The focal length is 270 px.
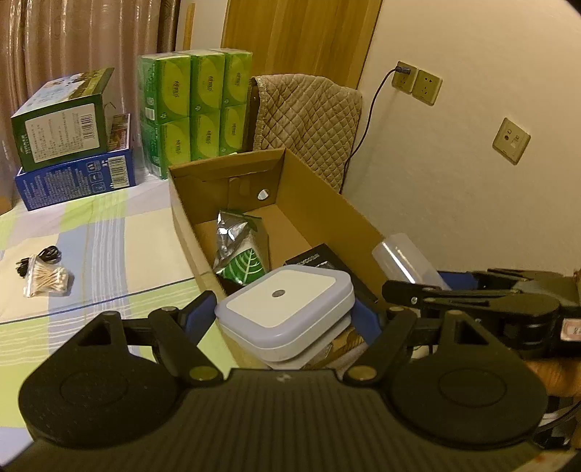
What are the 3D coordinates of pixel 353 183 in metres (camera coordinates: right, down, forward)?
(0.269, -0.181, 1.019)

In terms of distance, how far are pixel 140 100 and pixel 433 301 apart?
1.923ft

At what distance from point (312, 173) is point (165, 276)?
28.5cm

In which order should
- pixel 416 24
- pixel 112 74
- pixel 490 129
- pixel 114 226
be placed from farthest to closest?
1. pixel 416 24
2. pixel 490 129
3. pixel 112 74
4. pixel 114 226

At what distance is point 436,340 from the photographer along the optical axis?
0.082 m

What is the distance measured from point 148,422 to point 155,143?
1.851ft

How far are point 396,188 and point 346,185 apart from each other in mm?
244

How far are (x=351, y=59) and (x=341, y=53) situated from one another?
5.1cm

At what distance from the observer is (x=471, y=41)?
455 mm

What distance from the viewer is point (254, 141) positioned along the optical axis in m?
0.745

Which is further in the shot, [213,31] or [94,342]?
[213,31]

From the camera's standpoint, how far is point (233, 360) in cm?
31.8

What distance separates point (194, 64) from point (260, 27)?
0.878 feet

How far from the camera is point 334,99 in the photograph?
0.794 metres

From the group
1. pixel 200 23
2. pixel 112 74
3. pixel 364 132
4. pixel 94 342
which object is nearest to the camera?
pixel 94 342

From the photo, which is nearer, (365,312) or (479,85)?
(365,312)

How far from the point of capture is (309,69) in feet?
2.396

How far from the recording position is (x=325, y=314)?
0.115m

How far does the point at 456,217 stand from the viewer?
2.227 ft

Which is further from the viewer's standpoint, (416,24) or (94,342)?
(416,24)

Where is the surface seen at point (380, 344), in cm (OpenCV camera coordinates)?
(2.9, 3.5, 7.3)

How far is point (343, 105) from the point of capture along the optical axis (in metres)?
0.821

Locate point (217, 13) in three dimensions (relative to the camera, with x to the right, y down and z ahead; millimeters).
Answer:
(-181, -594, 551)
